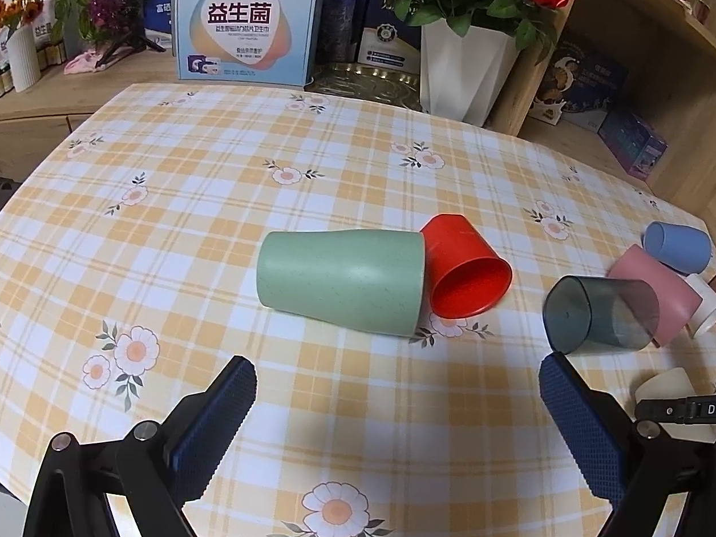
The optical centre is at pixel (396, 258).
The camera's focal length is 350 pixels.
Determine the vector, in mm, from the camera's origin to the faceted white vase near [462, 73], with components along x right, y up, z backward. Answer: 100, 275, -474
